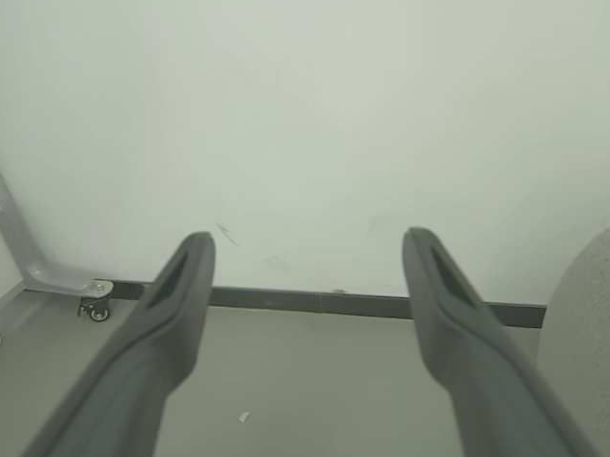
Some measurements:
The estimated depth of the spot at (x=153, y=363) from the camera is 7.9 centimeters.
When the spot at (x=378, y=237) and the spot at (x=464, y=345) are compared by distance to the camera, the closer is the spot at (x=464, y=345).
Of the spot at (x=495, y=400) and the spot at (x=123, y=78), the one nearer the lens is the spot at (x=495, y=400).
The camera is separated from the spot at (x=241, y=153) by 72.1 centimeters.
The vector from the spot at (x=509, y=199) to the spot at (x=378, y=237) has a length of 18.9 centimeters.
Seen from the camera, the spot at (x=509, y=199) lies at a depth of 65.1 centimeters.
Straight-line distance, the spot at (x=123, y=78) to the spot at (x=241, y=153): 20.8 centimeters.
